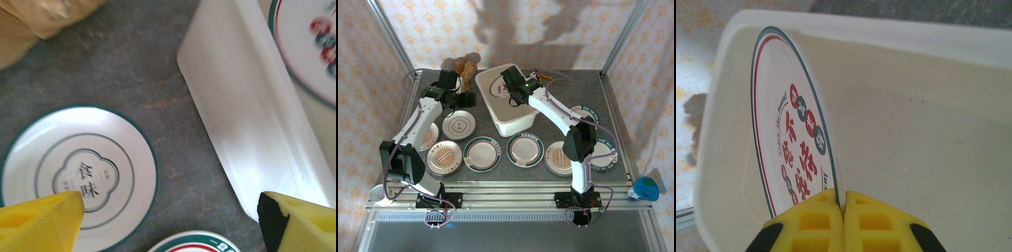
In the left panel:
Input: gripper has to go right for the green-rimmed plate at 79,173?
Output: No.
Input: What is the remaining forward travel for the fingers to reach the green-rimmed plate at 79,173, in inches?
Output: About 5.3 inches.
